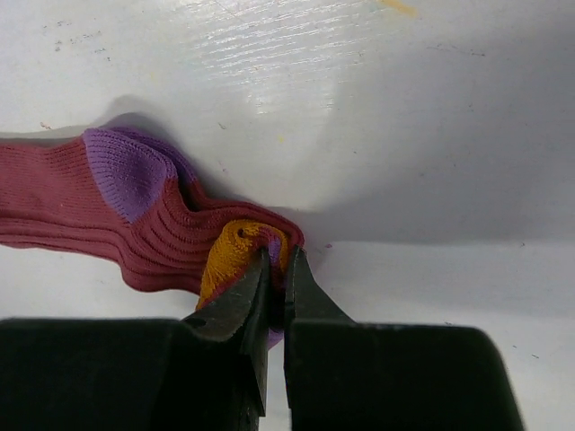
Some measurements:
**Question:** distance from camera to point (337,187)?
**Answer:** 13.5cm

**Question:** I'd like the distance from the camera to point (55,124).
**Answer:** 16.4cm

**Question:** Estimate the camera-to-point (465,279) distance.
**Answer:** 14.3cm

